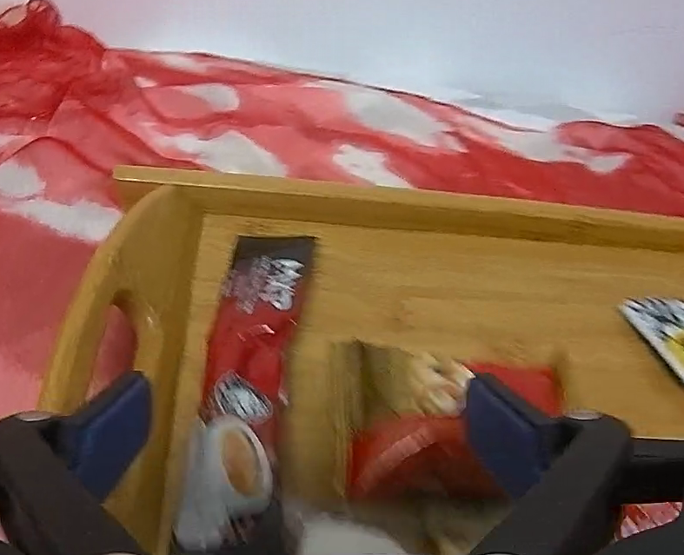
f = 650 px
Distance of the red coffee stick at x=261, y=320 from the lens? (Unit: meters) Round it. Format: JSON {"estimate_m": 0.23}
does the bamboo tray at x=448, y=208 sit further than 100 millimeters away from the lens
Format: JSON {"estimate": true}
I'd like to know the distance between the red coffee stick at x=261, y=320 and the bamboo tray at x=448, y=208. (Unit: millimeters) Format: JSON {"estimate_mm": 118}
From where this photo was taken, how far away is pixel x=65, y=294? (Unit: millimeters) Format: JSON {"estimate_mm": 255}
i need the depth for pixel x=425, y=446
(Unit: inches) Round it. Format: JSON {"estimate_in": 7}
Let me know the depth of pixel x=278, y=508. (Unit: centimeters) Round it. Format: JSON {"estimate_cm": 18}
